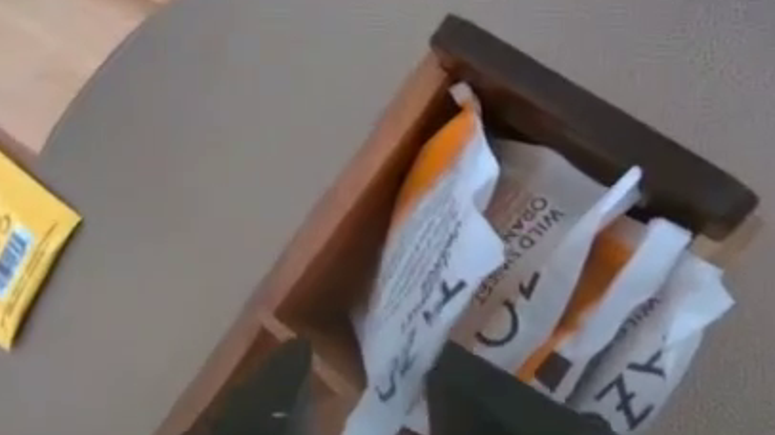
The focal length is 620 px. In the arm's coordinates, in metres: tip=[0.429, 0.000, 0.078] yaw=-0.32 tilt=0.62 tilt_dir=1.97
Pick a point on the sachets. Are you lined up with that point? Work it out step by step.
Sachets: at (512, 325)
Where the gripper would land if lowered straight down: (389, 360)
Gap right in the picture ≈ 0.022 m
Gap up in the picture ≈ 0.006 m
Picture right, in the arm's axes = (cos(yaw), sin(yaw)) = (cos(-0.32), sin(-0.32)) = (0.949, -0.315)
Picture up, in the arm's axes = (-sin(yaw), cos(yaw)) = (0.315, 0.949)
Move = gap right * picture right + gap up * picture up = 0.022 * (0.949, -0.315) + 0.006 * (0.315, 0.949) = (0.023, -0.001) m
Goal = tip + move = (0.429, 0.000) + (0.023, -0.001) = (0.452, -0.001) m
Length of the move = sqrt(0.023^2 + (-0.001)^2) = 0.023 m
Lined up (within 0.02 m)? 0.023 >= 0.02, so no
